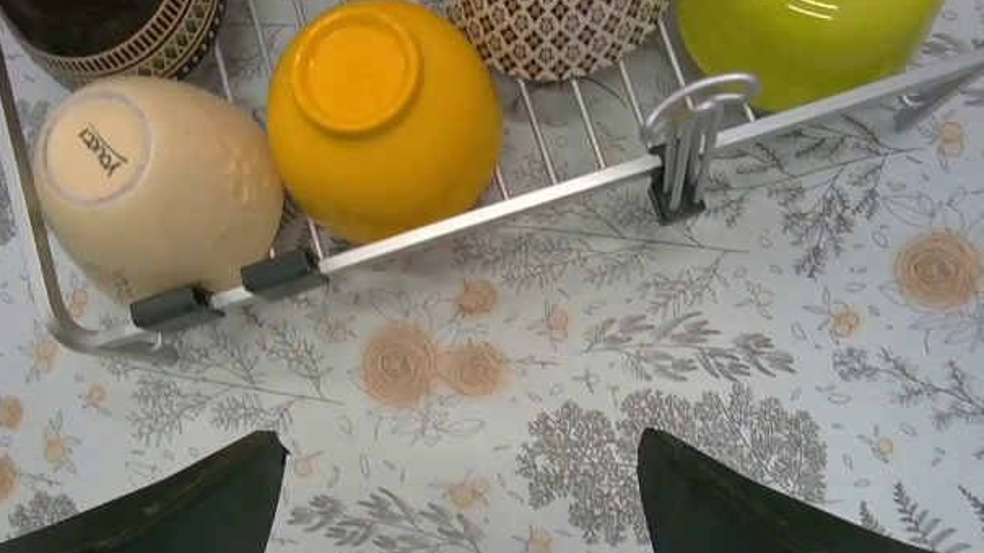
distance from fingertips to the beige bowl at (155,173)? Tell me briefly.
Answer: Close to 18.7 cm.
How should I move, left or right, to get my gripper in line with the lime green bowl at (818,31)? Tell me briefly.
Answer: My answer: right.
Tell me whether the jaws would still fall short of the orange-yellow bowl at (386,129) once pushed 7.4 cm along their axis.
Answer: Yes.
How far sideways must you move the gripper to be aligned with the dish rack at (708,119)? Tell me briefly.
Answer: Approximately 8.8 cm to the right.
